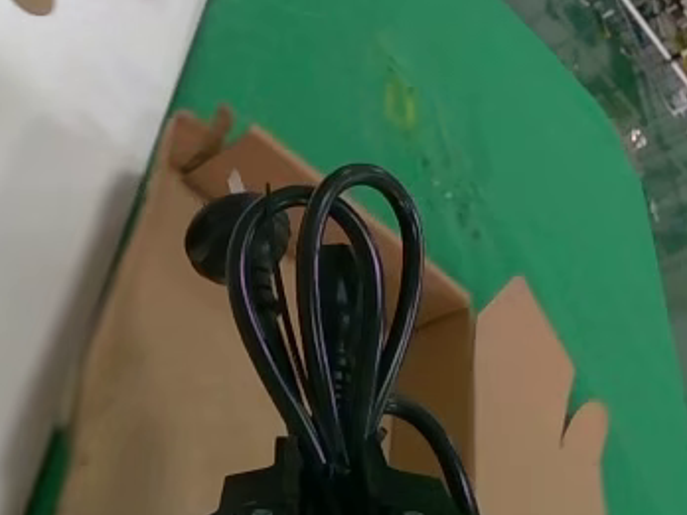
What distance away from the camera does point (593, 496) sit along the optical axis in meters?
0.576

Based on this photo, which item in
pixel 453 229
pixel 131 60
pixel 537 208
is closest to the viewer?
pixel 131 60

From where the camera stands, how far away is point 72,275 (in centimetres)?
32.9

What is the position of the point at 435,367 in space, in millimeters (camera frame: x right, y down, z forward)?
(50, 61, 446)

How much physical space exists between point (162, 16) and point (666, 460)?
553 mm

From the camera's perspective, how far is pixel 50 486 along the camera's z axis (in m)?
0.287

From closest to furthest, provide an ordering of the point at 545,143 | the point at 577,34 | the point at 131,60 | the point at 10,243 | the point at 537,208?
the point at 10,243 < the point at 131,60 < the point at 537,208 < the point at 545,143 < the point at 577,34

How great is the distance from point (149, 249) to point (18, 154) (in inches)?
2.84

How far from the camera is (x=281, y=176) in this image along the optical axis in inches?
14.83

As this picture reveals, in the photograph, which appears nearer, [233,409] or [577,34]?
[233,409]

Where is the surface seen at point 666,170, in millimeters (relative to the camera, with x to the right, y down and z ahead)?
(1551, -426, 3844)

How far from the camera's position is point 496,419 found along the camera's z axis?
17.40 inches

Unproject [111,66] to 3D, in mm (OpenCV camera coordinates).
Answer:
(-122, -100, 391)

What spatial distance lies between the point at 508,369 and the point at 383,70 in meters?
0.250

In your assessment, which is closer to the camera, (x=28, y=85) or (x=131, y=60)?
(x=28, y=85)

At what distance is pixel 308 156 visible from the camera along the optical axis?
0.479 metres

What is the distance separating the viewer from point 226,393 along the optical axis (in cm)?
36.2

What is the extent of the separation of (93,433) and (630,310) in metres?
0.587

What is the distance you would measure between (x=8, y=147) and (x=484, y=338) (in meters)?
0.274

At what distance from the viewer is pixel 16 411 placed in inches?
11.44

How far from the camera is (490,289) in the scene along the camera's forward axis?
0.588m

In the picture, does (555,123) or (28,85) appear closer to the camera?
(28,85)

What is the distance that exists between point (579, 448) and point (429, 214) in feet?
0.657
